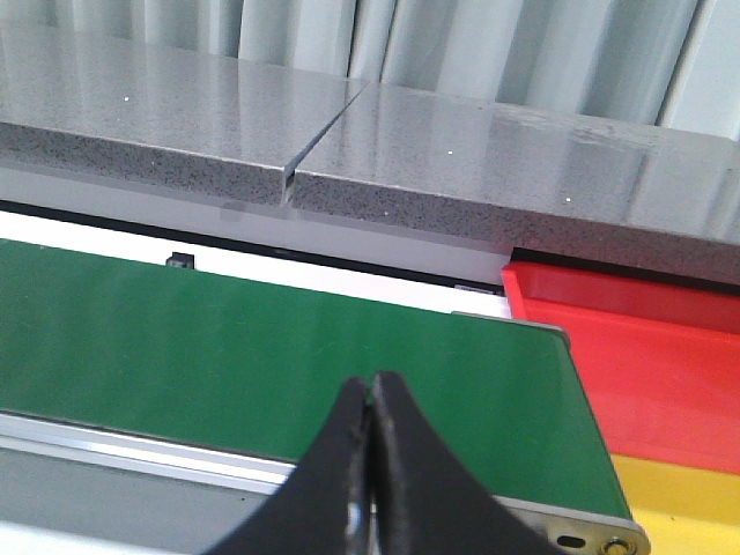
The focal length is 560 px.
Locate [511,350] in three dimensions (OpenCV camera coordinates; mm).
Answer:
(82, 51, 339)

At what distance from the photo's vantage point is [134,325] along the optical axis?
31.3 centimetres

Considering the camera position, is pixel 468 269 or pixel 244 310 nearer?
pixel 244 310

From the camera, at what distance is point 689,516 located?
0.325 meters

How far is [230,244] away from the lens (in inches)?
22.59

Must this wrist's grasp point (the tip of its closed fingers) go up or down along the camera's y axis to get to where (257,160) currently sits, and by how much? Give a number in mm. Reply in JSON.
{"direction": "up", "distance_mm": 130}

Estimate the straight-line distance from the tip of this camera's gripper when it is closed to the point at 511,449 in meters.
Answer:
0.171

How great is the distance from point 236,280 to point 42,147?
11.85 inches

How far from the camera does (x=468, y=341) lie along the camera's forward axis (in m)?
0.342

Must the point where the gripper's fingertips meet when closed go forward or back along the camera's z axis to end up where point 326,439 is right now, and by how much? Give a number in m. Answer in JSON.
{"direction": "back", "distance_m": 0.029}

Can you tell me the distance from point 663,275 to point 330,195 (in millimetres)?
313

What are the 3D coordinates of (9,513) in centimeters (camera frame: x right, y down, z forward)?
(-17.5, 11.9, 27.3)

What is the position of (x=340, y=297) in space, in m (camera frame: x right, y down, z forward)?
(-0.022, 0.021, 0.368)

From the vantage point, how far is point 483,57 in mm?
1020

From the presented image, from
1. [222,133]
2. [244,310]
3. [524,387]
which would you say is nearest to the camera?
[524,387]

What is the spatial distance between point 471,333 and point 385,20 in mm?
806

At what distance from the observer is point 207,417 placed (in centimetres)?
25.9

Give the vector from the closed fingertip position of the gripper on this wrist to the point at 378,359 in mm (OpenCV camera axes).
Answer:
(2, 20, 198)

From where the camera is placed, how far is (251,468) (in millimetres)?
243

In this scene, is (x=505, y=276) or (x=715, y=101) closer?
(x=505, y=276)

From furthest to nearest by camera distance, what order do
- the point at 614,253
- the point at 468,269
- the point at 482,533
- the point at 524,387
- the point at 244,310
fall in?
the point at 468,269 > the point at 614,253 > the point at 244,310 > the point at 524,387 > the point at 482,533

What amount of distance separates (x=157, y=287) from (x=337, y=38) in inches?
30.87

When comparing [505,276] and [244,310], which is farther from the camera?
[505,276]

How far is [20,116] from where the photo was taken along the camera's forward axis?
0.545m

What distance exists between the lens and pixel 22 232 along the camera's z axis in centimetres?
53.1

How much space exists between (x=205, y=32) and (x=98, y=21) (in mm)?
211

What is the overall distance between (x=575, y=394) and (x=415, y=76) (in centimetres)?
85.5
